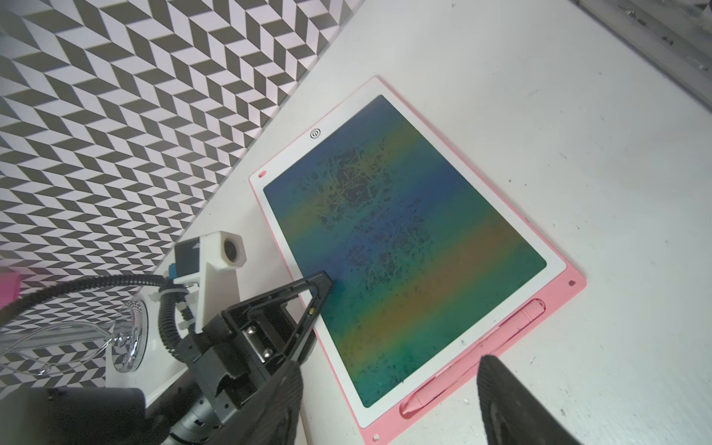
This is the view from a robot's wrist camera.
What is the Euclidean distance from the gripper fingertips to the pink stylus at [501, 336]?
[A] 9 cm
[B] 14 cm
B
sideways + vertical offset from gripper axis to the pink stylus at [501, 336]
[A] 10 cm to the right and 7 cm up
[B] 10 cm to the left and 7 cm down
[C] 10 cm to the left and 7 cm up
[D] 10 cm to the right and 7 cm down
D
